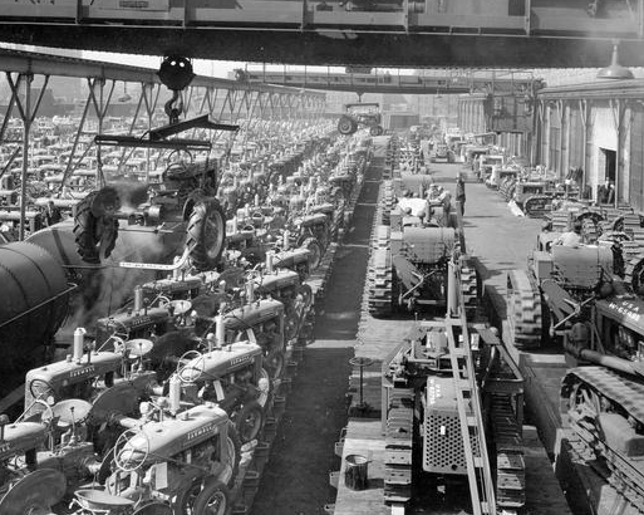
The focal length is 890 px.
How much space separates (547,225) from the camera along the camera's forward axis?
22742mm

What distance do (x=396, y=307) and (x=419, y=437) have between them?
7.83 metres

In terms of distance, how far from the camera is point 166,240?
15.2 meters

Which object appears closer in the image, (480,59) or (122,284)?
(480,59)

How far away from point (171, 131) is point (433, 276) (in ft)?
26.8

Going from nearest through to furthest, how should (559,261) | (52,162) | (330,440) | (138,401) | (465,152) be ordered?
1. (138,401)
2. (330,440)
3. (559,261)
4. (52,162)
5. (465,152)

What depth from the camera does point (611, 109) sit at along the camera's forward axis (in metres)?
34.8

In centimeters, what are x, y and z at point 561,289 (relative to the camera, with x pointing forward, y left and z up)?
(1556, -415, -55)

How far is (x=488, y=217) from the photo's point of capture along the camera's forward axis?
33.7 metres

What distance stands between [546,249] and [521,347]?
322cm

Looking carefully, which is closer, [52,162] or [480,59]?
[480,59]

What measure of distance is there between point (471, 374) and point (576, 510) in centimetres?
304

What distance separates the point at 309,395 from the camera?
13.8 meters

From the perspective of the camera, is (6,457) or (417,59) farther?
(417,59)

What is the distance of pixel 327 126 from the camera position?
72.8 metres

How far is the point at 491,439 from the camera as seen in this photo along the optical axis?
975 cm

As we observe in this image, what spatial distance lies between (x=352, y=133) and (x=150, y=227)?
51007 millimetres

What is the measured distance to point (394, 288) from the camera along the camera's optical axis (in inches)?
687

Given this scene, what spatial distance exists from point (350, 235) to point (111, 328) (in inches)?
731

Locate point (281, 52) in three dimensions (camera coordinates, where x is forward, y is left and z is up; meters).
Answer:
(12.58, 0.57, 2.90)

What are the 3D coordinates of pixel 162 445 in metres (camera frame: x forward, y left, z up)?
(7.87, 1.40, -1.65)

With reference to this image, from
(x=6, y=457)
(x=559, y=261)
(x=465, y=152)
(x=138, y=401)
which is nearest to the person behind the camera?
(x=6, y=457)

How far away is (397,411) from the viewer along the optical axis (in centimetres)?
955
